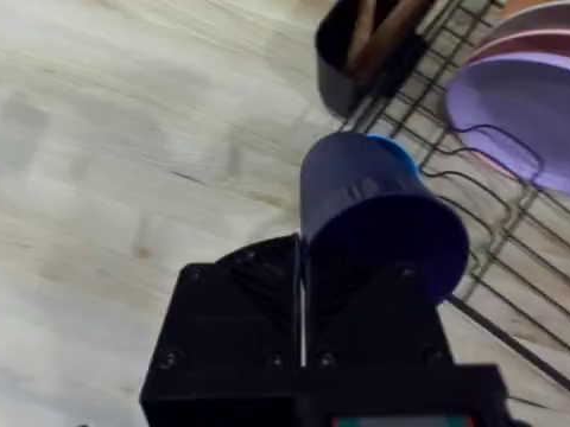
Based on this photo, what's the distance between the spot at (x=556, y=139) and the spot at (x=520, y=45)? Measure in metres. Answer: 0.110
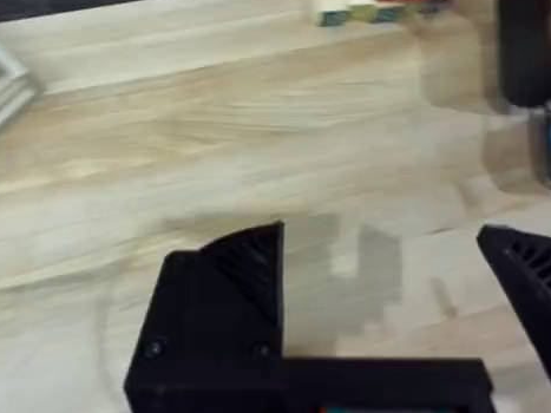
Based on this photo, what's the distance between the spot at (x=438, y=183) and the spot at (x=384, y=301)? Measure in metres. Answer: 0.142
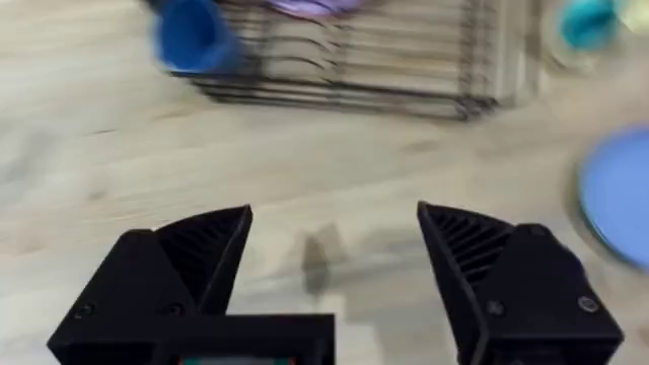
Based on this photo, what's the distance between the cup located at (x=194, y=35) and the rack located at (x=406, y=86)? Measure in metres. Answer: 0.268
